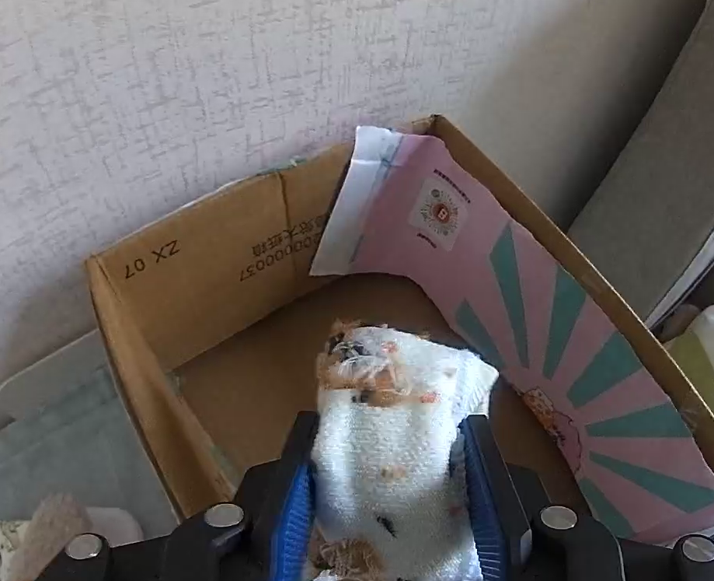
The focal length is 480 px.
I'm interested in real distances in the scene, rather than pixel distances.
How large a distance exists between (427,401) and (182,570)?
7.3cm

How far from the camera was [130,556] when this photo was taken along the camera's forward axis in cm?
6.5

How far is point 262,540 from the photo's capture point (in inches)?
2.72

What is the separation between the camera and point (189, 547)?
0.210 ft

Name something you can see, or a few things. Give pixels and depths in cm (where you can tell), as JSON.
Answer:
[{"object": "open cardboard box", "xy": [145, 329]}, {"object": "rolled white sock", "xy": [394, 453], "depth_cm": 10.6}]

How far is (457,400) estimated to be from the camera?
119 mm

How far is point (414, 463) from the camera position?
0.341 ft

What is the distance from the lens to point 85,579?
0.181ft

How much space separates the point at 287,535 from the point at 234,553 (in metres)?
0.01

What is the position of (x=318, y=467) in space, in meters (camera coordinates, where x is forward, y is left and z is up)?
(0.100, 0.009, -0.039)

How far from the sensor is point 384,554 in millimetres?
101

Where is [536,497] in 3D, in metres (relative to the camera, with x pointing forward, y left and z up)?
(0.078, -0.033, -0.038)

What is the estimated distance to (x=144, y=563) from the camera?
0.210ft
